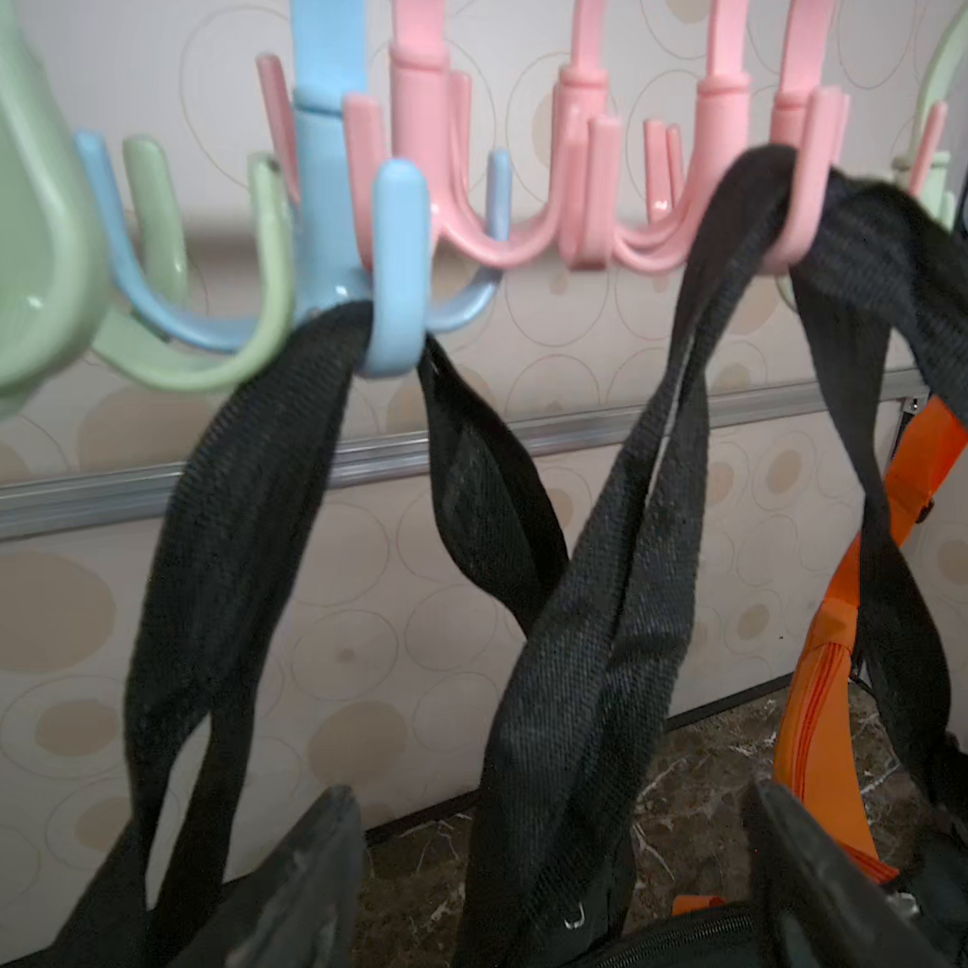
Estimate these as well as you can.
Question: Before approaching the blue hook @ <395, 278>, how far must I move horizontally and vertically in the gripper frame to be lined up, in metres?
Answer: Move 0.028 metres left and 0.074 metres up.

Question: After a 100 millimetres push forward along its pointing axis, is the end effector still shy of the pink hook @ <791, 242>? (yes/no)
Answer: no

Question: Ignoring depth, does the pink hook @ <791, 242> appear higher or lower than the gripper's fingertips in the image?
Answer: The pink hook @ <791, 242> is higher in the image.

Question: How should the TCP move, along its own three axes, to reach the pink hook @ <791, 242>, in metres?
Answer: The gripper should go 0.051 metres right, 0.078 metres up and 0.067 metres forward.

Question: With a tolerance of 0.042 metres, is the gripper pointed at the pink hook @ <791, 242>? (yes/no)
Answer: no

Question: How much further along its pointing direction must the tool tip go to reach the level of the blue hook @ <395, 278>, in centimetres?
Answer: Close to 4.6 centimetres.

